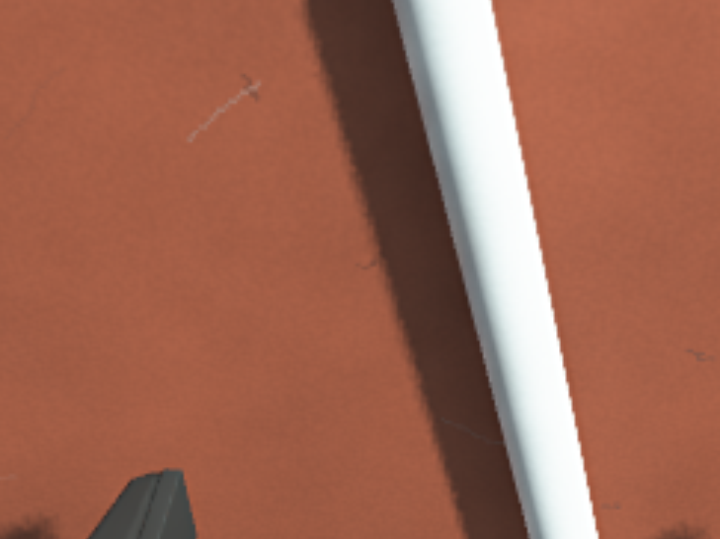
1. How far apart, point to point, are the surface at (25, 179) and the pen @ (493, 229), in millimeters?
51
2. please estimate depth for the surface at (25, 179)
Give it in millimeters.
120
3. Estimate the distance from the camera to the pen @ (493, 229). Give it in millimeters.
108
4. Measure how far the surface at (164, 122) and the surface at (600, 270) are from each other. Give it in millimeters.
51
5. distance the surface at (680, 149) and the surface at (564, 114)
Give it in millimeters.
13
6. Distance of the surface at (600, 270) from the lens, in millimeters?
121
